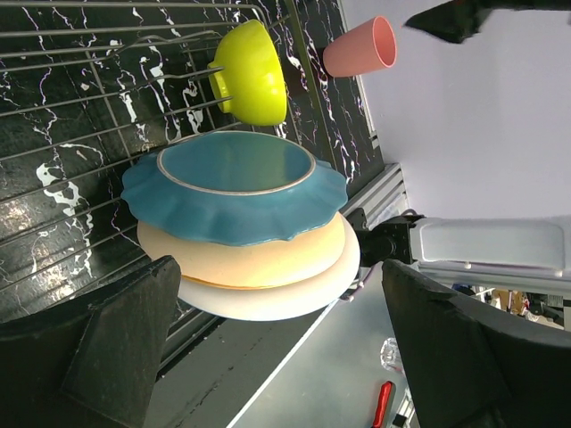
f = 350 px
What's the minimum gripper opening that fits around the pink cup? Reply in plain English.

Probably around 0.069 metres.

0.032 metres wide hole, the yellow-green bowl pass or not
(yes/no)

No

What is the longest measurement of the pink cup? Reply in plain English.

Best guess, 0.120 metres.

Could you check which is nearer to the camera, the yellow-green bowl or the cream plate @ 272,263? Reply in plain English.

Closer: the cream plate

